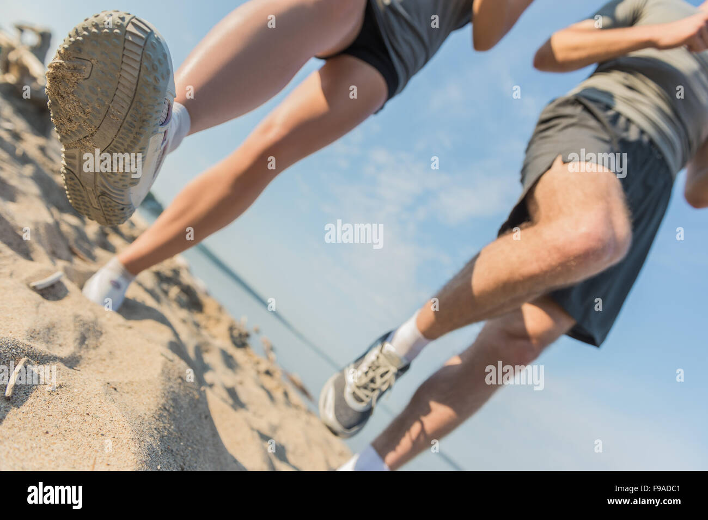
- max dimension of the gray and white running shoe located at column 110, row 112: 26 cm.
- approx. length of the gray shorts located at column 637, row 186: 47 cm.
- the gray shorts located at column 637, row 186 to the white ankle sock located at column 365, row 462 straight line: 73 cm.
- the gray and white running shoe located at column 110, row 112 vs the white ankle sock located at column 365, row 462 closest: The gray and white running shoe.
